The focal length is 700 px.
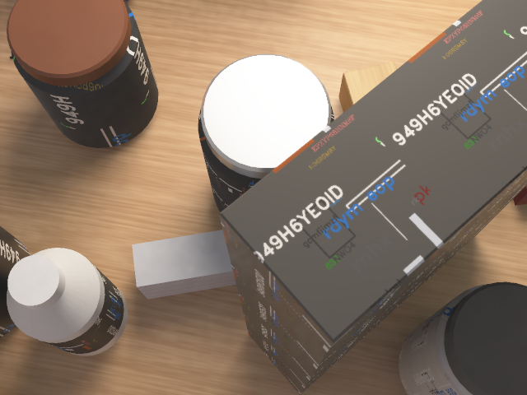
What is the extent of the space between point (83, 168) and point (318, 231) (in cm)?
37.0

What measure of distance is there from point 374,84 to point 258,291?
0.289 meters

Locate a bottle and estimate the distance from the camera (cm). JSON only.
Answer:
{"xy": [66, 302], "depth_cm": 42.2}

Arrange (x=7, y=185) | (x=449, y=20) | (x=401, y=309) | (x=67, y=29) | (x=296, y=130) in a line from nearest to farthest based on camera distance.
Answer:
(x=296, y=130), (x=67, y=29), (x=401, y=309), (x=7, y=185), (x=449, y=20)

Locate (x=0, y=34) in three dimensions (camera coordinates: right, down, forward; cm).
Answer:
(-22.8, -14.1, 60.7)

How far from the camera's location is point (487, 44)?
0.846 feet

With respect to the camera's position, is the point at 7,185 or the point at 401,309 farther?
the point at 7,185

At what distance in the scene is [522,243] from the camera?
540mm

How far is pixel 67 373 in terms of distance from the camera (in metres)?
0.513

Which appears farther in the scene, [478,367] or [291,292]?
[478,367]

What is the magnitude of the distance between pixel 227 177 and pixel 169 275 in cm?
9.8

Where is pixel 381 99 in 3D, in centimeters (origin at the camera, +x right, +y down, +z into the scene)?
(4.2, -3.5, 25.1)

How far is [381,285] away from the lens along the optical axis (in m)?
0.229

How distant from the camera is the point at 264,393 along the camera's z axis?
0.506m

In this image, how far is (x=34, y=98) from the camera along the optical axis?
0.586m

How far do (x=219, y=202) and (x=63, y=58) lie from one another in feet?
0.483

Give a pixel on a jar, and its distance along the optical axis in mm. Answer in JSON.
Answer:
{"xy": [85, 67], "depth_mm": 462}

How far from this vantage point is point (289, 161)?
24.4cm

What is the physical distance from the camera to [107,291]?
464mm
